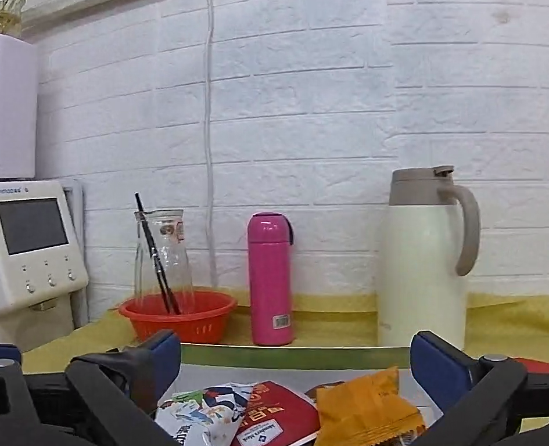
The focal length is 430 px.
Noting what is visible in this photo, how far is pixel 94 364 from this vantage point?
8.9cm

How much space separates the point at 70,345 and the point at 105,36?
61.3cm

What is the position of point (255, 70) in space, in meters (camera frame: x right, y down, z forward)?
(-0.034, -0.263, 0.718)

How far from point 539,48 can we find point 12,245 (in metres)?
0.949

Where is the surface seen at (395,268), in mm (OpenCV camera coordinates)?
(163, 61, 569)

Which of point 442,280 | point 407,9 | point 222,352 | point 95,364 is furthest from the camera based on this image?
point 407,9

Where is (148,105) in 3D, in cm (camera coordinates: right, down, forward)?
(-24.1, -22.2, 78.1)

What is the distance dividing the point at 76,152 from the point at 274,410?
28.90 inches

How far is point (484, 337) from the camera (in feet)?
1.922

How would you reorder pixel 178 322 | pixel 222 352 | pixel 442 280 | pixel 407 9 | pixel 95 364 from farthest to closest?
1. pixel 407 9
2. pixel 178 322
3. pixel 442 280
4. pixel 222 352
5. pixel 95 364

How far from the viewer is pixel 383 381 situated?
0.868 ft

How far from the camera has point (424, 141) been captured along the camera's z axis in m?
0.646

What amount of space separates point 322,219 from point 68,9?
2.325 feet

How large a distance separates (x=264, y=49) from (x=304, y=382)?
552 mm

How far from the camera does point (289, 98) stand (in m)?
0.705

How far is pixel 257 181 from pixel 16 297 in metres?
0.459

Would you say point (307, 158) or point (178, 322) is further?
point (307, 158)

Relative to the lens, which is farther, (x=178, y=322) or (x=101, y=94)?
(x=101, y=94)

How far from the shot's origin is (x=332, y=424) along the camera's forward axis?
0.246m

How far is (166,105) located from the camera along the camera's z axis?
77.0 centimetres

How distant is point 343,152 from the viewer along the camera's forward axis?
26.95 inches

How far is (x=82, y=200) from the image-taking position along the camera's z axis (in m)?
0.827

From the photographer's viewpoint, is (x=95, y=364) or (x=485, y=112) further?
(x=485, y=112)
